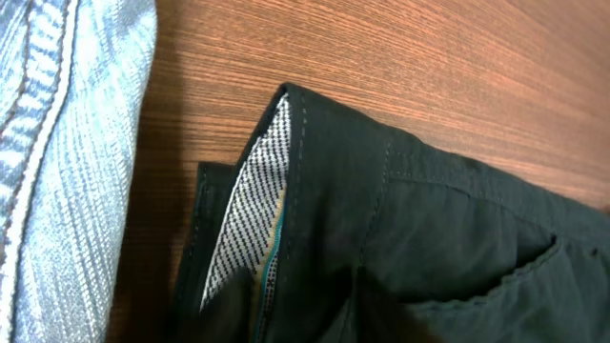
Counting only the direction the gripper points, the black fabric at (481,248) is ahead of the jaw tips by 7.0cm.
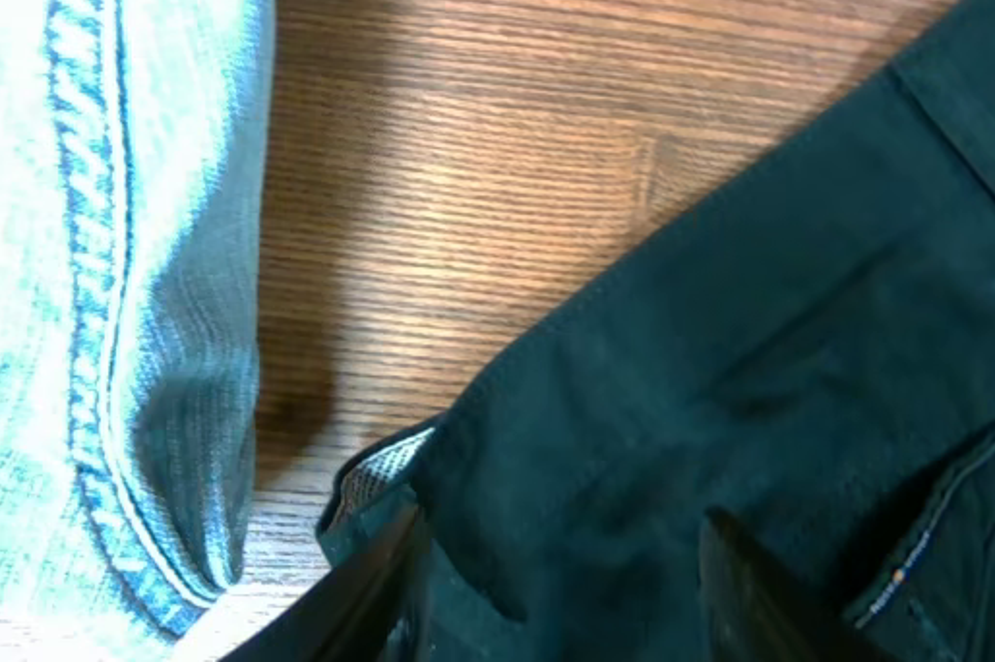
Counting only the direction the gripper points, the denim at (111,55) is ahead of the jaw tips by 3.4cm.
